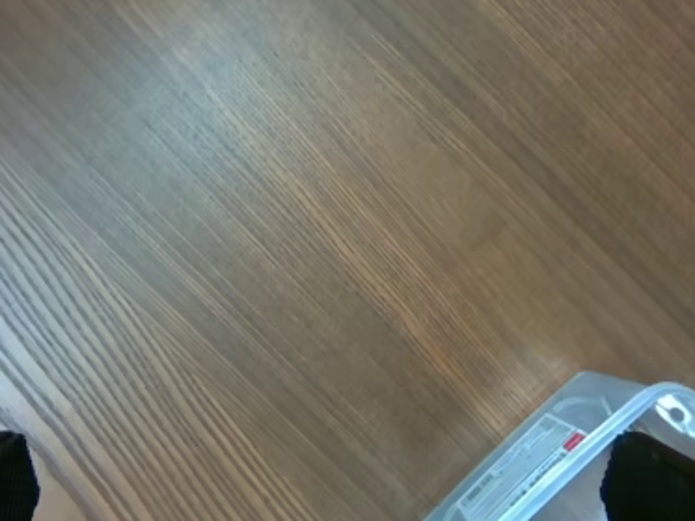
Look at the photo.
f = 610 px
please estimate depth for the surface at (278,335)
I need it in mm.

397 mm.

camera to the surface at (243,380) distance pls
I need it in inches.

Somewhere near 15.6 in.

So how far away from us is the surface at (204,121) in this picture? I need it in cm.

About 39.4 cm.

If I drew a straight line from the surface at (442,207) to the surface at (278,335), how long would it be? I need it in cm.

That's roughly 13.8 cm.

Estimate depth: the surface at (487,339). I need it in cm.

40.7 cm from the camera.

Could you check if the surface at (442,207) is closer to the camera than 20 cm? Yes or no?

No.

